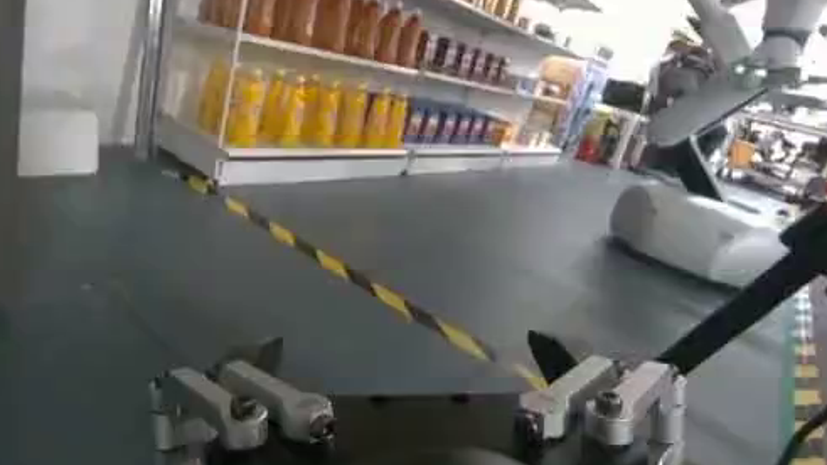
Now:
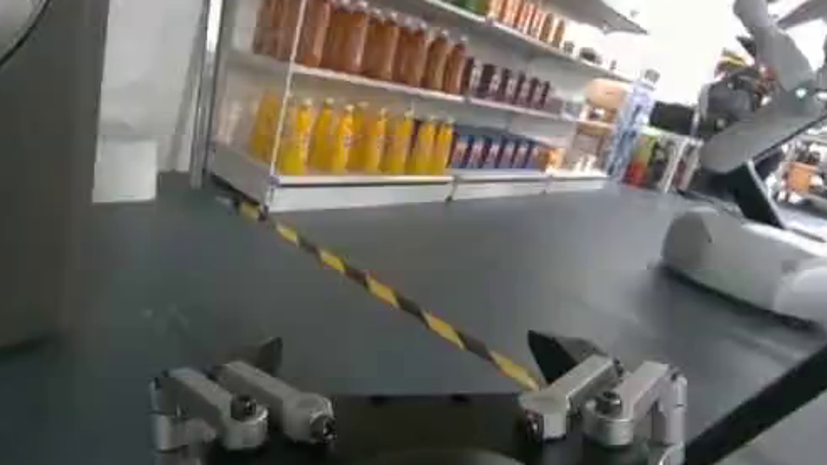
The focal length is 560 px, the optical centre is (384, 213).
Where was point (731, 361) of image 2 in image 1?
[670, 326]
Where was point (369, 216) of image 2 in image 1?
[322, 190]
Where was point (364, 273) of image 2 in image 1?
[315, 247]
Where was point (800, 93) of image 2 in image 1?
[739, 69]
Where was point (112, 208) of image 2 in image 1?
[51, 182]
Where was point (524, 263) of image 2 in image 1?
[476, 236]
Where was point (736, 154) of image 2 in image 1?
[681, 128]
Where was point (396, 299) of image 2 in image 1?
[346, 272]
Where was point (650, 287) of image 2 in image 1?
[599, 258]
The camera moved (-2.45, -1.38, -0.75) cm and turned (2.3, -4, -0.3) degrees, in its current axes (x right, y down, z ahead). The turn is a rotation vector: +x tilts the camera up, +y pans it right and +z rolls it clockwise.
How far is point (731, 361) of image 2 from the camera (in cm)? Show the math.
Same point in image 1: (670, 326)
Lens distortion: small
With the camera's turn undone = (670, 326) rotated by (-2.3, 4, 0.3) degrees = (723, 356)
Parallax in x = 723 - 731 = -8 px, too small to triangulate
Depth ≈ 142.0 cm
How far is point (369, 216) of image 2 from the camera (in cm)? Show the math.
Same point in image 1: (322, 190)
Lens distortion: small
With the camera's turn undone = (322, 190) rotated by (-2.3, 4, 0.3) degrees = (361, 212)
Parallax in x = 361 - 369 = -8 px, too small to triangulate
Depth ≈ 193.0 cm
